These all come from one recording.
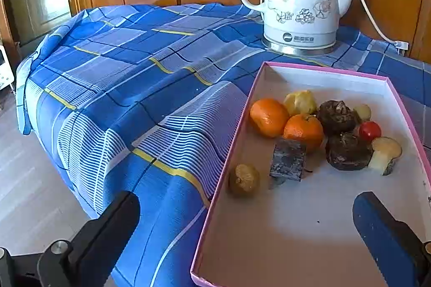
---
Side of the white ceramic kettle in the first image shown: right.
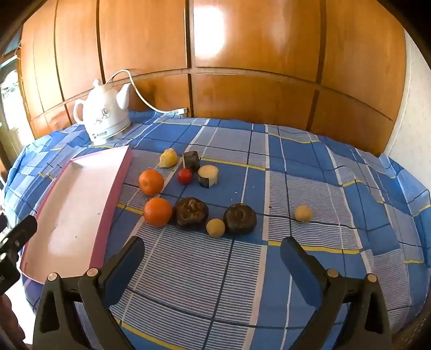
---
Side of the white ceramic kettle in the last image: left.
